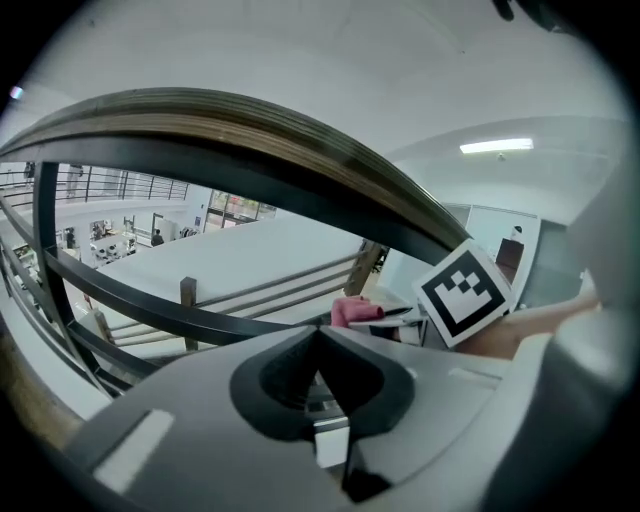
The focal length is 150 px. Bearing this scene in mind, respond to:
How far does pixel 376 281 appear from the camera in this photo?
3.452m

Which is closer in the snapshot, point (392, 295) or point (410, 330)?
point (410, 330)

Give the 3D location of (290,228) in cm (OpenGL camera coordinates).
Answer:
(-27.1, 27.3, -152.5)

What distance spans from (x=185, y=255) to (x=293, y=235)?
1.201 metres

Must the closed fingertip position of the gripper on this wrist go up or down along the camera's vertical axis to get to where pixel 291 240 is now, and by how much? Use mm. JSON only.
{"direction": "up", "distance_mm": 205}

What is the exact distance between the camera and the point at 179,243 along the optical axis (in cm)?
126.8

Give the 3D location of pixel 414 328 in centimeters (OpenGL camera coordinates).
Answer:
(10.0, -7.6, -13.0)

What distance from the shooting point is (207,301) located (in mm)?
1460

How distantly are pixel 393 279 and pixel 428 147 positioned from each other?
9.375 ft

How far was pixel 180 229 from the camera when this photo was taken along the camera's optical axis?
5619 mm

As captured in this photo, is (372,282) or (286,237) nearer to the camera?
(286,237)

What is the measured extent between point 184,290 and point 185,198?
6.957m

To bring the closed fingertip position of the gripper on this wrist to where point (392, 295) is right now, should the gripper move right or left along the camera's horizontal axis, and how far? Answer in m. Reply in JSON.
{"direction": "right", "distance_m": 1.653}

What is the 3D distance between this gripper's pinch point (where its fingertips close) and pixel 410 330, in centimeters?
9.5

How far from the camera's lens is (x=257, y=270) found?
5.065 ft

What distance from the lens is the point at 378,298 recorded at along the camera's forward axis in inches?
104.22

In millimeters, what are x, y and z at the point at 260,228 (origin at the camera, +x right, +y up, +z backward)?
(-566, 267, -1452)

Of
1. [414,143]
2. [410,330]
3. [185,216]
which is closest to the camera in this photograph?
[410,330]

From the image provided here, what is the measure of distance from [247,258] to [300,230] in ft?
2.059

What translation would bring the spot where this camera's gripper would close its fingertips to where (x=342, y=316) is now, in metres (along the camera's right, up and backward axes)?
(0.031, -0.039, -0.106)

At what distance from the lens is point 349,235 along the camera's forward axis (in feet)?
5.593

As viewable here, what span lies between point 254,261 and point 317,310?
96.8cm

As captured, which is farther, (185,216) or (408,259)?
(185,216)

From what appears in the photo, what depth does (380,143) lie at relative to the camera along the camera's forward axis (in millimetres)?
1771

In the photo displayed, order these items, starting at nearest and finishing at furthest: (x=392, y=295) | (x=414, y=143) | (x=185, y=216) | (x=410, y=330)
(x=410, y=330) → (x=414, y=143) → (x=392, y=295) → (x=185, y=216)

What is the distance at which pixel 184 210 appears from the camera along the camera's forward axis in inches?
219.97

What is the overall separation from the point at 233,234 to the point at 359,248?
1408 millimetres
